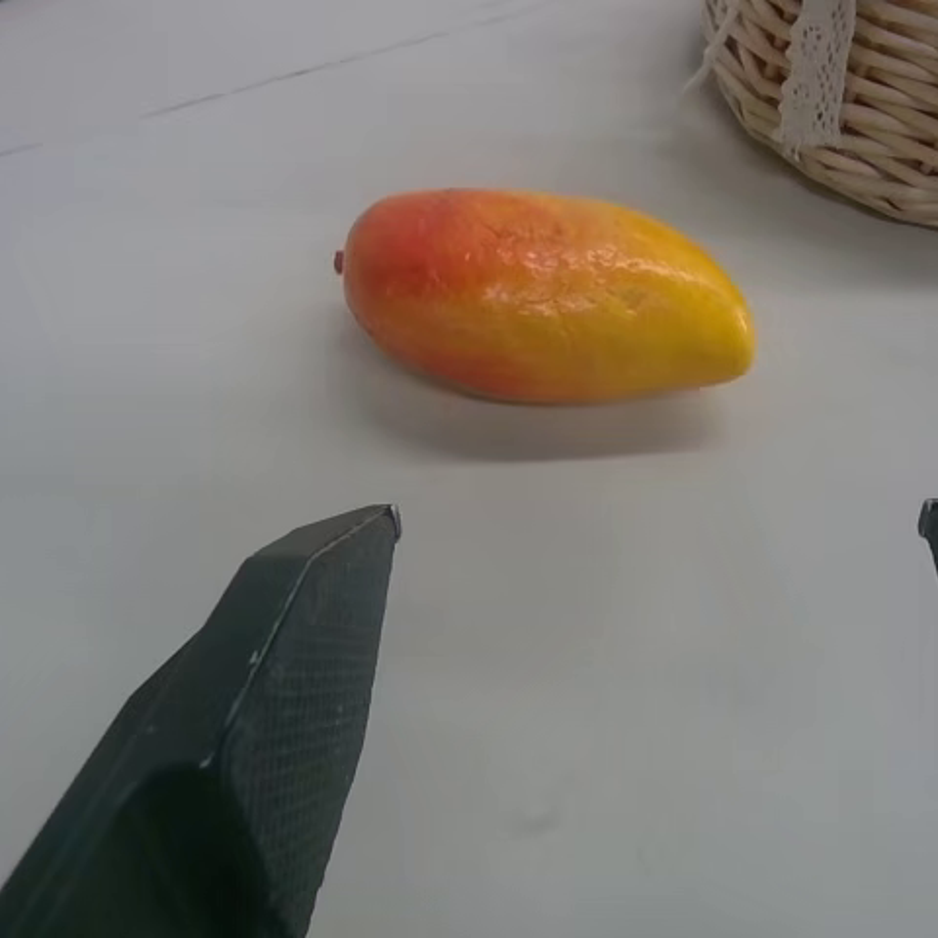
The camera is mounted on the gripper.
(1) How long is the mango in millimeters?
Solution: 107 mm
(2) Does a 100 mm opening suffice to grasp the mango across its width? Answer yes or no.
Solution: yes
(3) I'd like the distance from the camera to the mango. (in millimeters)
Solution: 190 mm
